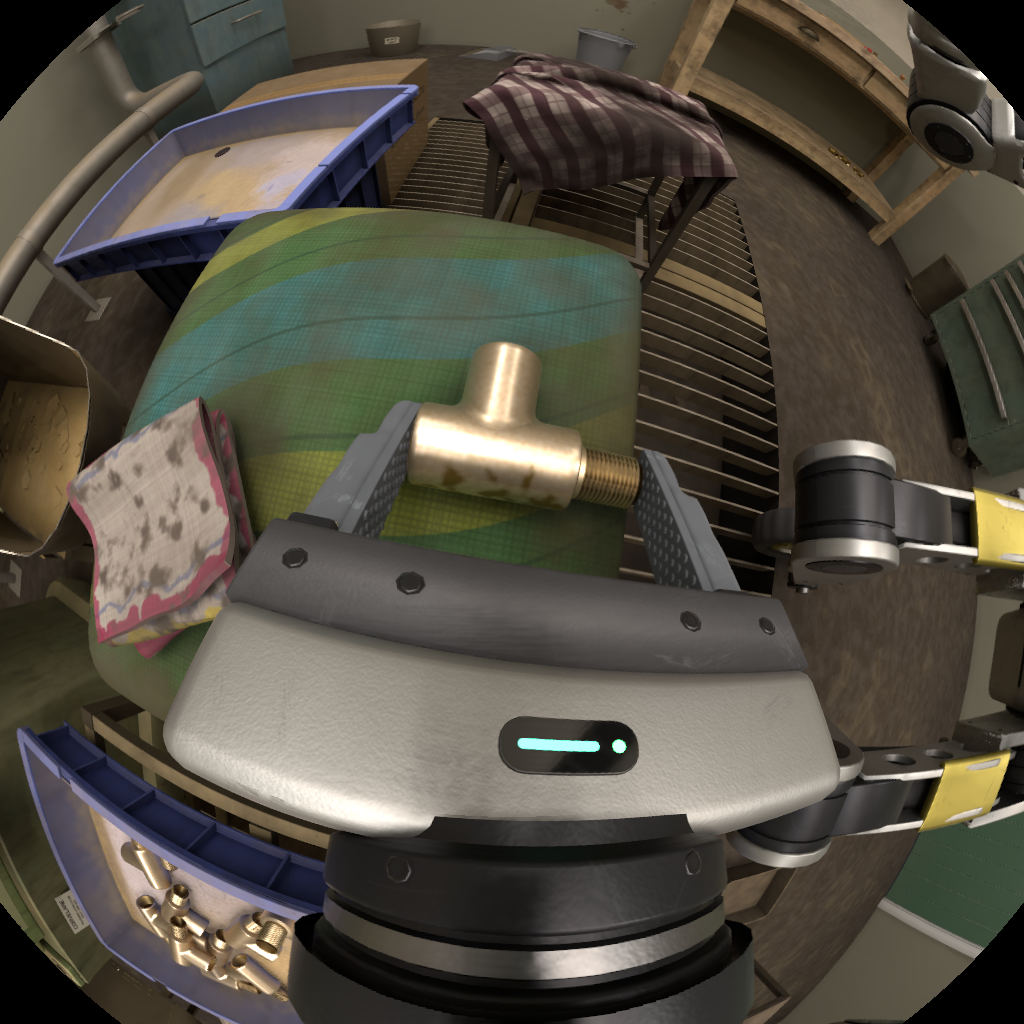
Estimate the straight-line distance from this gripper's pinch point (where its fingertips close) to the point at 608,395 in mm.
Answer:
54

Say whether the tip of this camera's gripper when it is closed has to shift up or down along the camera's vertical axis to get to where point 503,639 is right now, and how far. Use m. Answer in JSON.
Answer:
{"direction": "down", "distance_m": 0.045}

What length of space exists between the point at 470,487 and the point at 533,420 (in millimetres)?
34

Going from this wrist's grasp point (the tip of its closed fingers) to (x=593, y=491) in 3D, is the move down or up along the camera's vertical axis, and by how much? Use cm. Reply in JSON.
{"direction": "down", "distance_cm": 1.8}

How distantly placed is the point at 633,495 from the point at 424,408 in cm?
8.4

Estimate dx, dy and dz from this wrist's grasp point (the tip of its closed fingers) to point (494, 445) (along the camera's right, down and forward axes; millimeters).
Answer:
(-13, 3, -20)

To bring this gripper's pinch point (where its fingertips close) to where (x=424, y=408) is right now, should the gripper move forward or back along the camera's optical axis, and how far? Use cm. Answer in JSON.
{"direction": "back", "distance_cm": 1.8}

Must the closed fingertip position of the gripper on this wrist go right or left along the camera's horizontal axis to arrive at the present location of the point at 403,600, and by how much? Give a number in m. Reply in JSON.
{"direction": "left", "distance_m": 0.024}

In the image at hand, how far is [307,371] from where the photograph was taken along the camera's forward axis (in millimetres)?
159

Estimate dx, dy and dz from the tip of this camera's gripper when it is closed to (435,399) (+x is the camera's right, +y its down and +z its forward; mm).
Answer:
(-41, -24, 14)

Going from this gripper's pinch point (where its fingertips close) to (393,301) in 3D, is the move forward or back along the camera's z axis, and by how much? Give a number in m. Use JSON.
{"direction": "forward", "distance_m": 0.020}

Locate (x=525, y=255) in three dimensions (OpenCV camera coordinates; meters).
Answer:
(0.008, -0.143, 0.184)

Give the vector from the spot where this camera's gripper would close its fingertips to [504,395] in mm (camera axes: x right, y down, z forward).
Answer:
(-10, -16, -14)

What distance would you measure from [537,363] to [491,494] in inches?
2.21

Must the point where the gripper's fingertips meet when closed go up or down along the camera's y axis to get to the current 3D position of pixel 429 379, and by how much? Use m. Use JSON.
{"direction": "up", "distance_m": 0.034}

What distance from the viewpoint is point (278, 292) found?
0.538 ft

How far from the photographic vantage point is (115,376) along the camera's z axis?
1.742 ft

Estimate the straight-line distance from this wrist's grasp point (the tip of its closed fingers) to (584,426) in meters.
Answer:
0.04

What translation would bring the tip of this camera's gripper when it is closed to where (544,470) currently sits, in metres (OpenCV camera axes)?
(0.004, 0.012, -0.018)

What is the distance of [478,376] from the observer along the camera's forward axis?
0.459 feet
